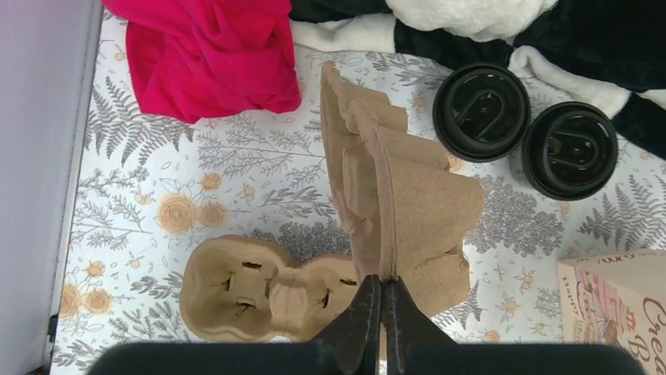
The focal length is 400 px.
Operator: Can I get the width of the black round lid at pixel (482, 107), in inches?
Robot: Roughly 3.4 in.
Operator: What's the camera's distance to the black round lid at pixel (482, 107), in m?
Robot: Roughly 0.353 m from the viewpoint.
